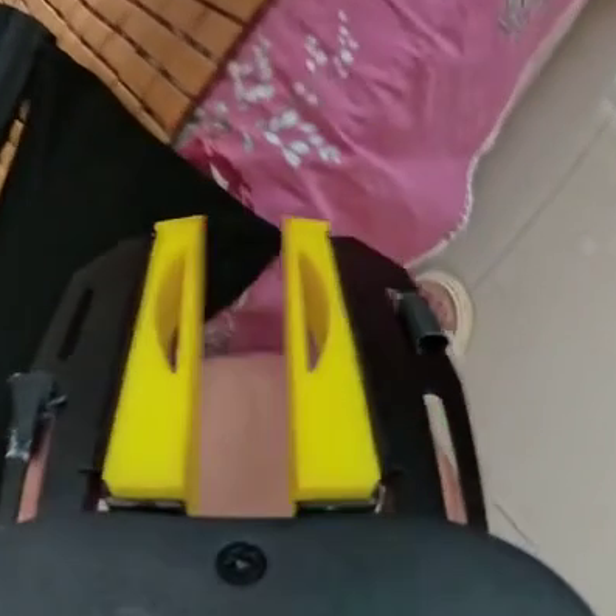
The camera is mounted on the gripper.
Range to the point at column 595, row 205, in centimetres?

Somewhere near 61.6 centimetres.

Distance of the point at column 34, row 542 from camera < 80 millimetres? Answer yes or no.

yes

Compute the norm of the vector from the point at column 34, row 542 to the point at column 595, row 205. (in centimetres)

approx 77.6 centimetres

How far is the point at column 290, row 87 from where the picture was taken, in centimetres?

About 21.5 centimetres from the camera.

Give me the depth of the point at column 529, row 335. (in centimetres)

66.8 centimetres.

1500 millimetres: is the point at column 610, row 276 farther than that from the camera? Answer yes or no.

no

